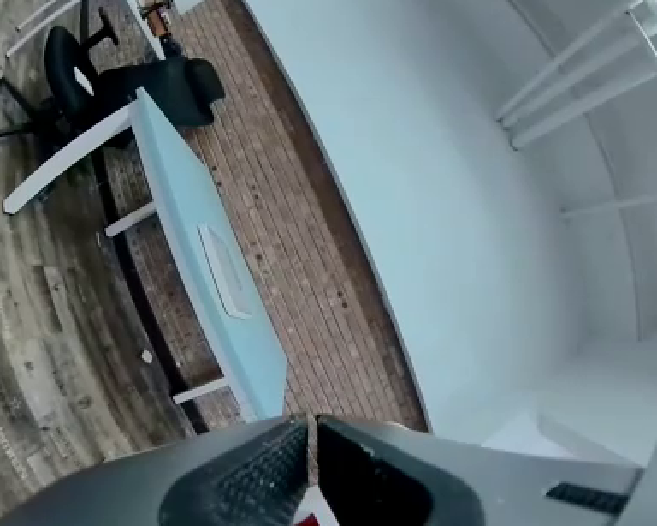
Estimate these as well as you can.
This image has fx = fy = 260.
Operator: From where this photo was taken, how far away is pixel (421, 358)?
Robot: 150.8 cm
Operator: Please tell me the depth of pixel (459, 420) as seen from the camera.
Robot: 151.9 cm
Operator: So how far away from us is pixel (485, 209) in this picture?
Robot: 163.8 cm
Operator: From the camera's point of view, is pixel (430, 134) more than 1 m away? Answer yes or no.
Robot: Yes
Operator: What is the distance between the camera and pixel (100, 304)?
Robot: 108.8 cm
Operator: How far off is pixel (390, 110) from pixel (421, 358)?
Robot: 162.1 cm
